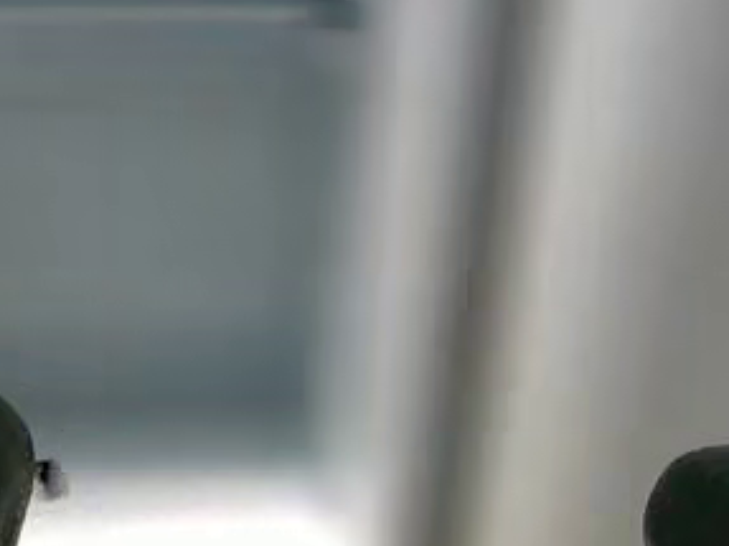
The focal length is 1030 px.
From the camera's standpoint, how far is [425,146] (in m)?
0.24

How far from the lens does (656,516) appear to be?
10.3 centimetres

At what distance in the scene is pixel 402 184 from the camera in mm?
251

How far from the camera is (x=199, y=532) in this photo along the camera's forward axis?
0.36 metres

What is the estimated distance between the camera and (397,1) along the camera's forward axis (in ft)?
0.78

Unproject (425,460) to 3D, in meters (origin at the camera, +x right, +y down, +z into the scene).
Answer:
(0.017, 0.053, 0.285)

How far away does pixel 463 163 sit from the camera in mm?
242

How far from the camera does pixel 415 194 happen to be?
0.823 feet

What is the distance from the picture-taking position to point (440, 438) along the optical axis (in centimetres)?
27.9

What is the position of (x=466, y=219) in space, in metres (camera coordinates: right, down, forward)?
(0.023, -0.012, 0.248)

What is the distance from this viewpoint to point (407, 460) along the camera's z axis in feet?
0.94
